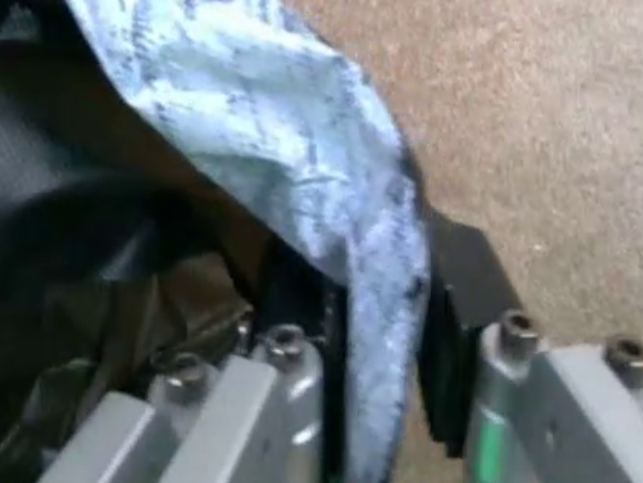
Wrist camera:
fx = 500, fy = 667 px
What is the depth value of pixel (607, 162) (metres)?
0.312

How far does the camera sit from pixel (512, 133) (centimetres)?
33.9

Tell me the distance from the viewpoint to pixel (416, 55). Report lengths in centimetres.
39.0

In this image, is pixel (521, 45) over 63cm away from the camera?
No.

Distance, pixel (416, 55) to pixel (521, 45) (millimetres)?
77

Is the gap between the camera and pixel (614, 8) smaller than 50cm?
Yes.

